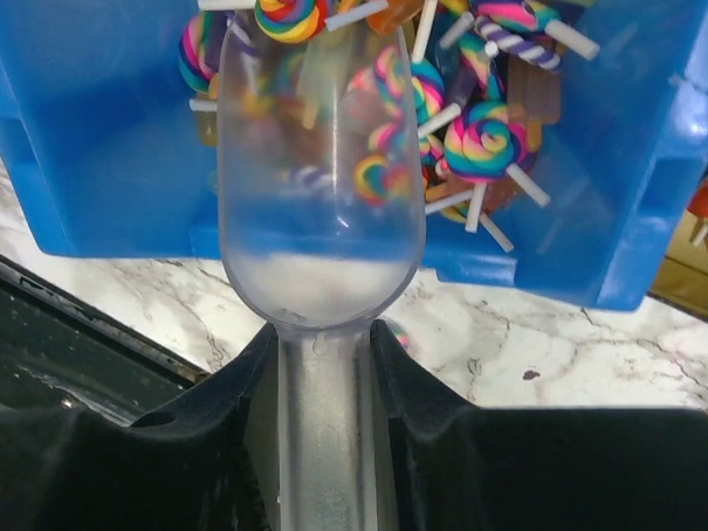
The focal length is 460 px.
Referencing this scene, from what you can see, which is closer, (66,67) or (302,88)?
(66,67)

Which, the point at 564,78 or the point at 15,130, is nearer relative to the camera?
the point at 15,130

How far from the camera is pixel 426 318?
0.842ft

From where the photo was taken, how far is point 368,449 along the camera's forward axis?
0.120m

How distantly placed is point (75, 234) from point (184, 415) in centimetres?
7.3

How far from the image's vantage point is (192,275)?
0.264 metres

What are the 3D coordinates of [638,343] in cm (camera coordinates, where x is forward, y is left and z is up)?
(24.5, -15.3, -4.2)

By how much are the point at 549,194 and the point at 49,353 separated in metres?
0.344

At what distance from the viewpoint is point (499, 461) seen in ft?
0.102

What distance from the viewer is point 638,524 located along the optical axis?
1.13 inches

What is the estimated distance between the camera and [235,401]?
0.266 feet

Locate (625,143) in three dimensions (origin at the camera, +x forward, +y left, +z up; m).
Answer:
(0.095, -0.056, 0.025)

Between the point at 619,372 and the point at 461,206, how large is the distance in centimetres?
16.1

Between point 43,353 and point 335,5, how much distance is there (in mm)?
319

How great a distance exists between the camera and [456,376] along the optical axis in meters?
0.277

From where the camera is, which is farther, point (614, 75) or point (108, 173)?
point (108, 173)

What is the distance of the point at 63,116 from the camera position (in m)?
0.111
